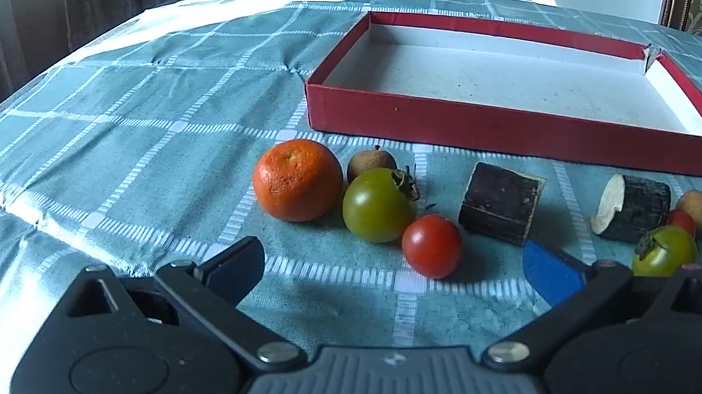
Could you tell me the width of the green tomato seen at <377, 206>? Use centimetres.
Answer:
3.2 centimeters.
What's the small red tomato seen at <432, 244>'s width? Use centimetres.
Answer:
2.6 centimeters.
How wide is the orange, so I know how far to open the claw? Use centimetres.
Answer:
4.4 centimeters.
